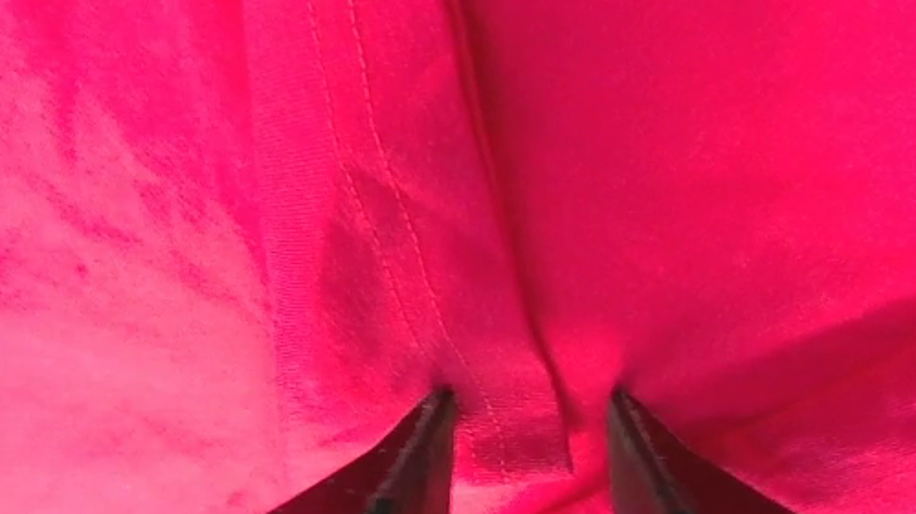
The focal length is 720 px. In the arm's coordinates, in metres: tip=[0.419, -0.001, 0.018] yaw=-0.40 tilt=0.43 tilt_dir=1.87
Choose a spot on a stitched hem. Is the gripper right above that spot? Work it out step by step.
Stitched hem: at (494, 402)
Where the gripper would land: (529, 411)
Error right in the image ≈ -0.007 m
Error up in the image ≈ 0.003 m
Image right, in the arm's axes = (cos(yaw), sin(yaw)) = (cos(-0.40), sin(-0.40)) = (0.921, -0.389)
Image up, in the arm's axes = (-sin(yaw), cos(yaw)) = (0.389, 0.921)
Move = error right · image right + error up · image up = -0.007 · (0.921, -0.389) + 0.003 · (0.389, 0.921) = (-0.005, 0.005) m
Goal = tip + move = (0.419, -0.001) + (-0.005, 0.005) = (0.414, 0.004) m
Distance to move = √((-0.005)² + 0.005²) = 0.007 m
Lined up (within 0.02 m)? 0.007 < 0.02, so yes
